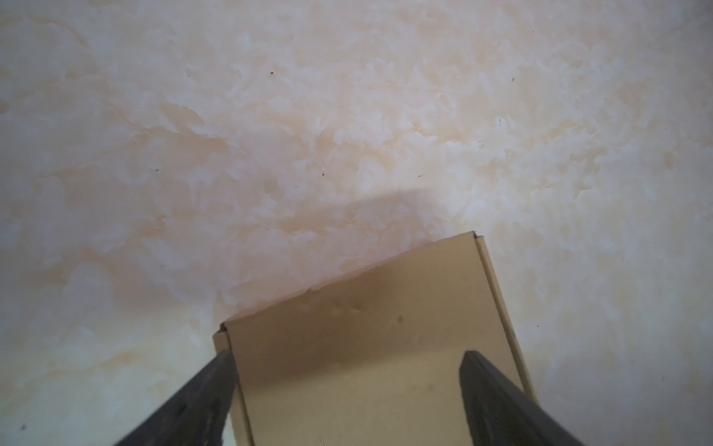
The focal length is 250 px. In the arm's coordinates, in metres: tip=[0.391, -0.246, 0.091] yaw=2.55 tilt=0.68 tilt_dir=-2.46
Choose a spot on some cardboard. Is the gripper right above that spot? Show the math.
Cardboard: pixel (347, 356)
Going straight down, the gripper lands at: (328, 342)
Error right in the picture ≈ 0.009 m
Error up in the picture ≈ -0.007 m
Picture right, in the arm's axes = (cos(yaw), sin(yaw)) = (cos(2.55), sin(2.55)) = (-0.830, 0.558)
Picture up, in the arm's axes = (-sin(yaw), cos(yaw)) = (-0.558, -0.830)
Move = error right * picture right + error up * picture up = 0.009 * (-0.830, 0.558) + (-0.007) * (-0.558, -0.830) = (-0.004, 0.011) m
New position = tip + move = (0.391, -0.246) + (-0.004, 0.011) = (0.387, -0.235) m
Distance to move = sqrt((-0.004)^2 + 0.011^2) = 0.012 m
Lined up (within 0.02 m)? 0.012 < 0.02, so yes
